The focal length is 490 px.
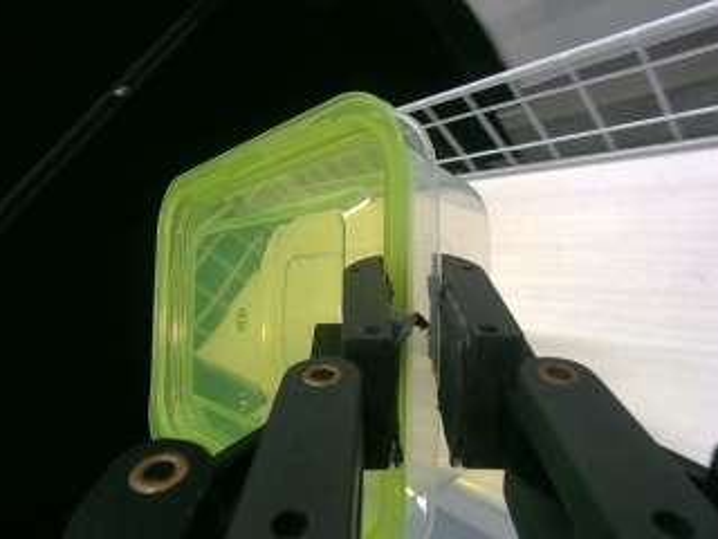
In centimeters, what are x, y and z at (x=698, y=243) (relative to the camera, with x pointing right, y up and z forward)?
(11.0, 0.8, 15.5)

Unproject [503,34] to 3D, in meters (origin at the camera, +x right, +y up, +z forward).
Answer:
(0.498, 0.806, 1.658)

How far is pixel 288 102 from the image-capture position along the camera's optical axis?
128.9 cm

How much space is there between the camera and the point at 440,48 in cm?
123.5

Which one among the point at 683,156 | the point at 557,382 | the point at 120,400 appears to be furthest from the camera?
the point at 120,400

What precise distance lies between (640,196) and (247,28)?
1.225 m

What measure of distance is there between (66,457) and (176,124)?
78.2 centimetres

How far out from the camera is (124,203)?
1.094 m

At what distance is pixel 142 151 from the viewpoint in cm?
110.0

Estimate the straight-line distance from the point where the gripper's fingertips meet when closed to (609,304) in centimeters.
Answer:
9.0

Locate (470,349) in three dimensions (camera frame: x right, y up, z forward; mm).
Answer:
(18, -13, 78)

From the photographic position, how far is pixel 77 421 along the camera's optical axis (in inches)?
42.70

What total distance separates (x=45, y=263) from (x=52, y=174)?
186 millimetres

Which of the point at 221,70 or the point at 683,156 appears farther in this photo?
the point at 221,70

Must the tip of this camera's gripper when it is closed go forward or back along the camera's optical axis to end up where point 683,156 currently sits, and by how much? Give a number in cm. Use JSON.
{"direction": "forward", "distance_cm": 6.8}

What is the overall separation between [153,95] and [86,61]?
141 millimetres

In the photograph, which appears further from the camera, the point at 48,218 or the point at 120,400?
the point at 120,400

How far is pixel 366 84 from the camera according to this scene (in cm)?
141.2

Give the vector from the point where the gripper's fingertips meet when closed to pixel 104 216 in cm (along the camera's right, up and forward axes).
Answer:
(-56.8, 12.2, 96.2)

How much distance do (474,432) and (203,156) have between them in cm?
120.6

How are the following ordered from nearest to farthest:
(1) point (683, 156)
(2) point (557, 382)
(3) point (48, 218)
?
(2) point (557, 382) < (1) point (683, 156) < (3) point (48, 218)

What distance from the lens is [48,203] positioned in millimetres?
1008

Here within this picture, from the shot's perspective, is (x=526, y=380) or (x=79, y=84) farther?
(x=79, y=84)

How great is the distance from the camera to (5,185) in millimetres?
974

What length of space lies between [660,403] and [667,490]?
3.99 inches

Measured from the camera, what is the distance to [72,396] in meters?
1.075

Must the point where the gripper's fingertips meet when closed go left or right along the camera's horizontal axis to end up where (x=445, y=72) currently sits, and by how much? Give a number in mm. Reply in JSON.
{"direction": "right", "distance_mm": 219}
